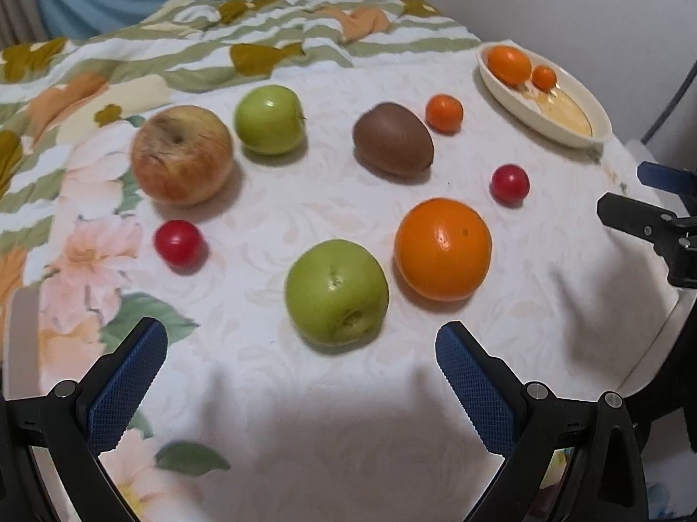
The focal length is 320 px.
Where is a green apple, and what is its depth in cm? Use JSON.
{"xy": [335, 285], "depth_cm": 13.8}
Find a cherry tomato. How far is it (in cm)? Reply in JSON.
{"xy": [511, 183], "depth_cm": 20.2}
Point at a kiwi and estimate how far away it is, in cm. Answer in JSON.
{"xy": [393, 141], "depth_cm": 20.9}
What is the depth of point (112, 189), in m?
0.238
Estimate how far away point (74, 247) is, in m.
0.207
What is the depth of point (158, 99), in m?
0.596
